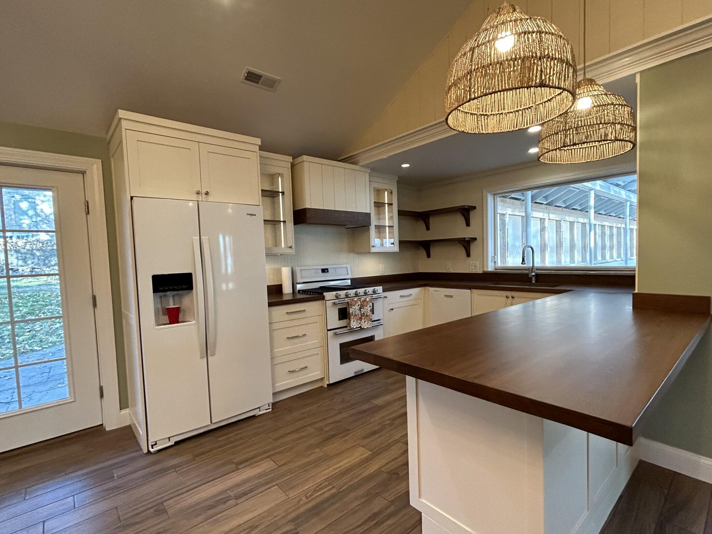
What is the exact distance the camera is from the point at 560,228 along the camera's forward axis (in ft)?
12.0

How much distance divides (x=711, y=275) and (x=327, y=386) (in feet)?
9.63

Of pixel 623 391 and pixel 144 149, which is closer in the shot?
pixel 623 391

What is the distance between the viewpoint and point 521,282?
12.5 feet

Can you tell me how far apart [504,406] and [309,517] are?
129 centimetres

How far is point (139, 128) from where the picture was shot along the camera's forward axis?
238 centimetres

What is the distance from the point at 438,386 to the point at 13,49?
2.99 meters

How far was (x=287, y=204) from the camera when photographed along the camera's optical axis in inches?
136

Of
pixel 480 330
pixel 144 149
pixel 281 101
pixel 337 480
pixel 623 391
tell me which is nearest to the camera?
pixel 623 391

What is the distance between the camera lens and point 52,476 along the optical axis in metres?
2.22

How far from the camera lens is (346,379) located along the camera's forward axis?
3497 mm

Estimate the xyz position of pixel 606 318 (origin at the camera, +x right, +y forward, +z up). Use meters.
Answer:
(1.25, 1.60, -0.26)

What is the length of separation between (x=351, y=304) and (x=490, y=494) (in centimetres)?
233

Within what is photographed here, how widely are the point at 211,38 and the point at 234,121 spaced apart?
72 cm

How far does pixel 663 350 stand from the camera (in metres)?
1.09

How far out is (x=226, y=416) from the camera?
2.66 meters

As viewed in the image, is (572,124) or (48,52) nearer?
(572,124)

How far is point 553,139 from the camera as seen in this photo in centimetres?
174

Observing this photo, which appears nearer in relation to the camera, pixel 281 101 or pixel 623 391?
pixel 623 391

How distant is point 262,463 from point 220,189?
193 centimetres

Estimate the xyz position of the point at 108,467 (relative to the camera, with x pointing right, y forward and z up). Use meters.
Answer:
(-1.56, 2.28, -1.28)

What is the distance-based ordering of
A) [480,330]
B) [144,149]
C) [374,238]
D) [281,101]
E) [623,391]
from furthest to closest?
[374,238] → [281,101] → [144,149] → [480,330] → [623,391]

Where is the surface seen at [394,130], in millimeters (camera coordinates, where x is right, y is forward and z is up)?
(393, 3349, 1340)
